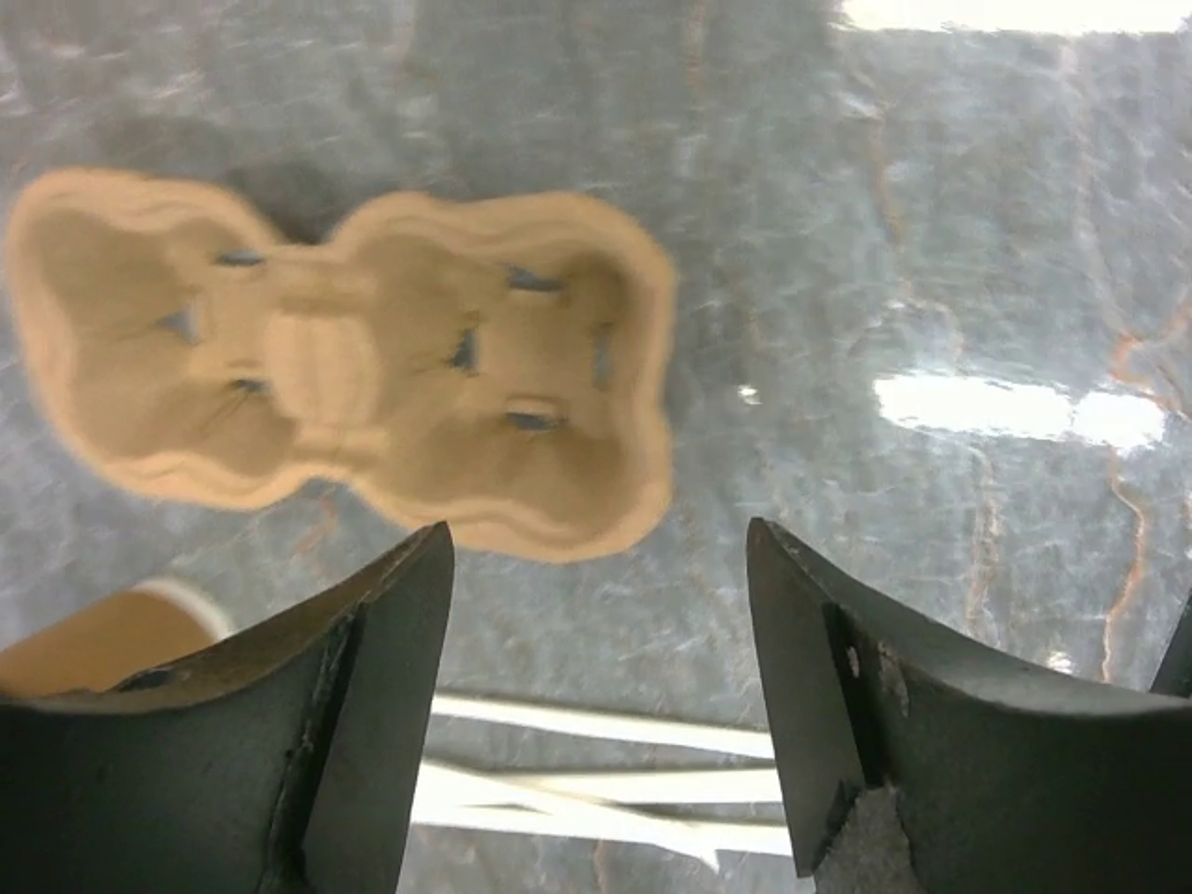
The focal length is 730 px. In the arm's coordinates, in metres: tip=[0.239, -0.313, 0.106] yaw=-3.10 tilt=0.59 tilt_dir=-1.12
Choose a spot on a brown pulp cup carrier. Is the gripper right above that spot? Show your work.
Brown pulp cup carrier: pixel (449, 358)
Where the gripper would land: (650, 455)
Gap right in the image ≈ -0.073 m
Gap up in the image ≈ 0.016 m
Image right, in the arm's axes = (cos(yaw), sin(yaw)) = (cos(-3.10), sin(-3.10)) = (-0.999, -0.042)
Image up, in the arm's axes = (-sin(yaw), cos(yaw)) = (0.042, -0.999)
Move = gap right × image right + gap up × image up = -0.073 × (-0.999, -0.042) + 0.016 × (0.042, -0.999) = (0.074, -0.013) m
Target = tip + move = (0.239, -0.313) + (0.074, -0.013) = (0.313, -0.326) m
Distance to move = √(0.074² + (-0.013)²) = 0.075 m
Lined up (within 0.02 m)? 0.075 ≥ 0.02, so no
